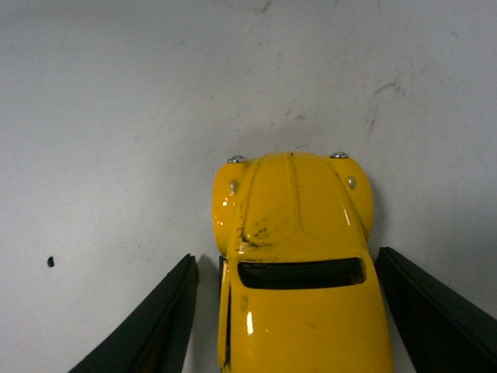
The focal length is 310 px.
Quick one: lateral offset from the jaws to the car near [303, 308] (centimeters)? Leave out the unit. Count right as positive.
Answer: 0.5
